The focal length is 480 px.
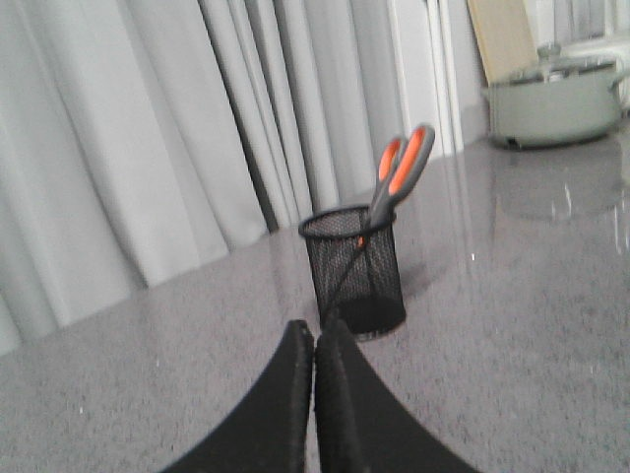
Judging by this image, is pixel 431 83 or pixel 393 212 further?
pixel 431 83

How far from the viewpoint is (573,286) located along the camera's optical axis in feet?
1.459

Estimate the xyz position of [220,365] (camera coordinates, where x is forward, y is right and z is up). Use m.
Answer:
(0.421, -0.083, -0.128)

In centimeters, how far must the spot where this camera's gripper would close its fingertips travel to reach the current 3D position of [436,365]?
27.8

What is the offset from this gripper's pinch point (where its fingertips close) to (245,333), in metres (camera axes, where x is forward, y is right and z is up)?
(0.352, -0.067, -0.079)

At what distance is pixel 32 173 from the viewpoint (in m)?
0.528

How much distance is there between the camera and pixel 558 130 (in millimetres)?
926

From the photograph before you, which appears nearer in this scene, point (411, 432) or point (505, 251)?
point (411, 432)

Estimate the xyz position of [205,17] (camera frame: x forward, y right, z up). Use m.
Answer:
(0.703, -0.159, 0.287)

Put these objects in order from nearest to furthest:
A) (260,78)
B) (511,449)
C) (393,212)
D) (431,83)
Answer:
(511,449), (393,212), (260,78), (431,83)

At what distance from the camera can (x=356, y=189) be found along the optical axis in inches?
37.39

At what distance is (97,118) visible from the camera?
587 millimetres

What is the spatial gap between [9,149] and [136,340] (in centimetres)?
23.9

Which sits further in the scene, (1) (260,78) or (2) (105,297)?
(1) (260,78)

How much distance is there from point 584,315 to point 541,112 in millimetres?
640

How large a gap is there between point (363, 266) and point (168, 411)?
18.9cm

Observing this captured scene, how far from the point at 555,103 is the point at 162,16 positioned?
704 millimetres

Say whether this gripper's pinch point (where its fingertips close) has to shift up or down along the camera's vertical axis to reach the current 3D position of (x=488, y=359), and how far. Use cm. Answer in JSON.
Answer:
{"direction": "down", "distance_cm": 7.3}

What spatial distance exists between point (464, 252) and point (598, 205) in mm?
210

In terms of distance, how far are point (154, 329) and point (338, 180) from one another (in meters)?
0.506

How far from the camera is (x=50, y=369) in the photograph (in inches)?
18.58

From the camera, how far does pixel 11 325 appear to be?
0.533m

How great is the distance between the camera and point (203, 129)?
2.356 ft

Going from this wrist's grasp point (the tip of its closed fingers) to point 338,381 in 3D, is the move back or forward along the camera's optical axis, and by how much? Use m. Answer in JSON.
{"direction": "back", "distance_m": 0.032}

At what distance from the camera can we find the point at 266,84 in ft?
2.566

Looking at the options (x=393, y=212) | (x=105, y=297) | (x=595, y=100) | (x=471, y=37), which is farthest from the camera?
(x=471, y=37)

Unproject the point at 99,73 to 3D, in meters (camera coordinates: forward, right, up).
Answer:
(0.581, -0.256, 0.170)
